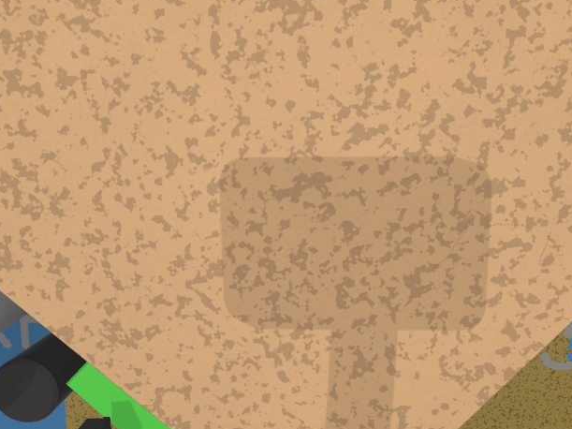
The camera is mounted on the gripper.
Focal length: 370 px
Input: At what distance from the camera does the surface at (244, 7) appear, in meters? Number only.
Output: 0.076
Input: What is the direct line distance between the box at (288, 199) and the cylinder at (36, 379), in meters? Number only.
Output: 0.125
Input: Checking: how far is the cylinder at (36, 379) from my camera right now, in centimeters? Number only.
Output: 13.4
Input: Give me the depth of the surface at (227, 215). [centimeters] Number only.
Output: 8.2
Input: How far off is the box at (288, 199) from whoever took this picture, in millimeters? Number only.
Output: 81
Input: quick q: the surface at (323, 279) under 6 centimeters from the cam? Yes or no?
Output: No.
